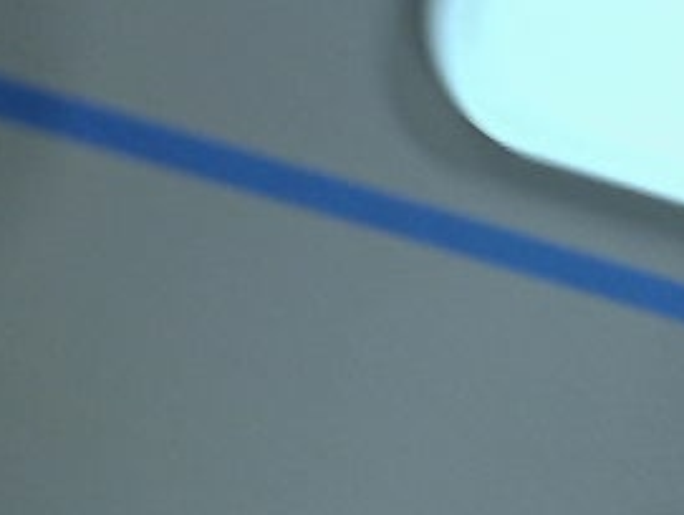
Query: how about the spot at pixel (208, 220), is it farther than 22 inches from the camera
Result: No
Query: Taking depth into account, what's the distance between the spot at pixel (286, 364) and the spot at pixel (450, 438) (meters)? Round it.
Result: About 0.05 meters
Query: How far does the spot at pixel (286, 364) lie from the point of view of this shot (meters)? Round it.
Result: About 0.29 meters
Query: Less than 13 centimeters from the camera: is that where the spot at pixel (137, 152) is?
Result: No
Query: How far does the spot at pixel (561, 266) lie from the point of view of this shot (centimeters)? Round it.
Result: About 30 centimeters
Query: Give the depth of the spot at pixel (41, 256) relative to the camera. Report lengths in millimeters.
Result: About 268 millimeters
